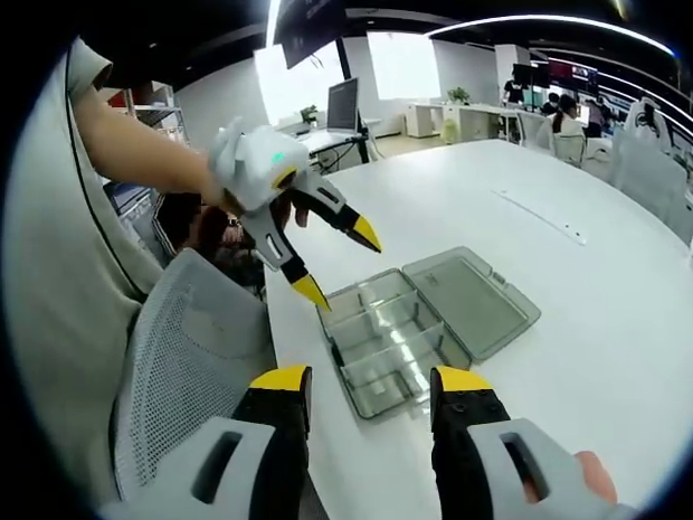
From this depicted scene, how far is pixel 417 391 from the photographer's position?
213 millimetres

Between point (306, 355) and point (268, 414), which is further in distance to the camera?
point (306, 355)

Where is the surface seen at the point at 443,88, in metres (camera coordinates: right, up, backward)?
(2.124, 3.941, -4.001)

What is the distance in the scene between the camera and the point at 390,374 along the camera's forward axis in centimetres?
23.9

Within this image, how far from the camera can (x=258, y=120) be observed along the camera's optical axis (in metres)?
3.664

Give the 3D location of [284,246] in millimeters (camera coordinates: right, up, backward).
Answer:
(-62, 13, -231)

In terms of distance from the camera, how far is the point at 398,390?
0.724 feet

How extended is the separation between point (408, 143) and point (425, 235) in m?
4.311

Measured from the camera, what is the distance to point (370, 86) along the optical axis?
3.866m

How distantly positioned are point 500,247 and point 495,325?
0.598 feet

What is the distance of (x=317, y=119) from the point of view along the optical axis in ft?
9.713

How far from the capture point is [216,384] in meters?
0.226

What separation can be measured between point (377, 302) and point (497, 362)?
0.594ft

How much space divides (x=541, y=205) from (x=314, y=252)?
1.819ft

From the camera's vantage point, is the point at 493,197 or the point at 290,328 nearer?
the point at 290,328

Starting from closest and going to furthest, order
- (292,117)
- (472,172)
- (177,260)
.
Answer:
(177,260)
(472,172)
(292,117)

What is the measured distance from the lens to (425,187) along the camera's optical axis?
593 millimetres
